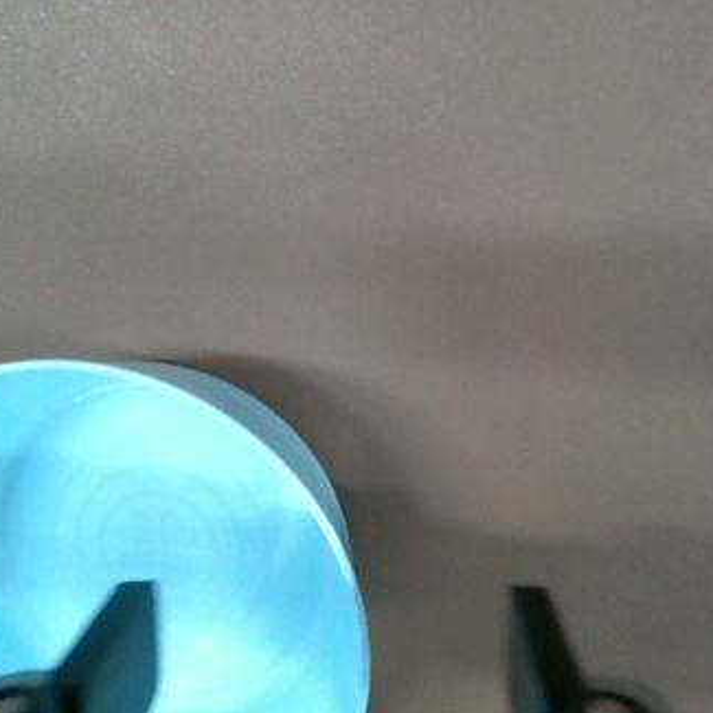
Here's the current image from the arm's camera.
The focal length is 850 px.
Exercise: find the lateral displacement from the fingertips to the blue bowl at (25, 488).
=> 8.0 centimeters left
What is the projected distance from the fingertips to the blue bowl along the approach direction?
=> ~4.7 centimeters
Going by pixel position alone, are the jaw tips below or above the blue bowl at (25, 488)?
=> below
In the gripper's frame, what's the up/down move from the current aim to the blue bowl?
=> 1.2 centimeters up
